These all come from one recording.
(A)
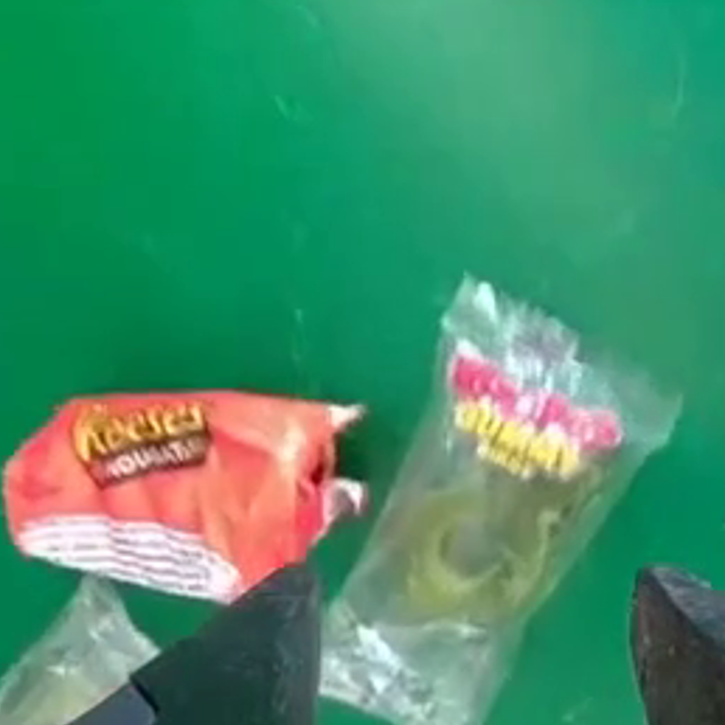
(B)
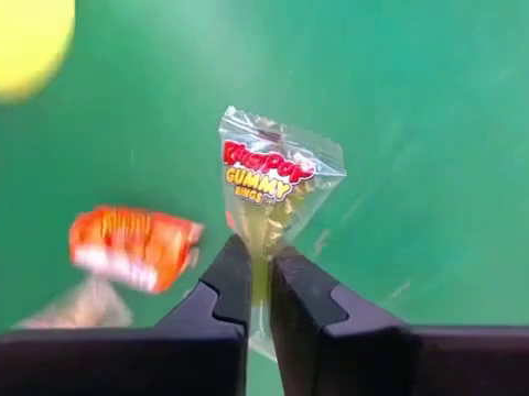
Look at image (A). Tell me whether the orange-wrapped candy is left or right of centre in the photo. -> left
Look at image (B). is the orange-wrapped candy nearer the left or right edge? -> left
